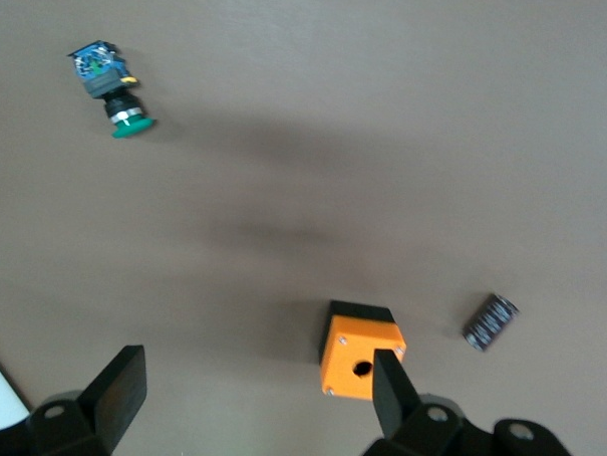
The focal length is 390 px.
lateral move to align with the orange box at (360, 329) = right: 0.087 m
the small black cylinder at (497, 312) lateral position vs fingertips = right: 0.244 m
range to the small black cylinder at (497, 312) = 0.427 m
tool tip to the orange box along axis = 0.226 m
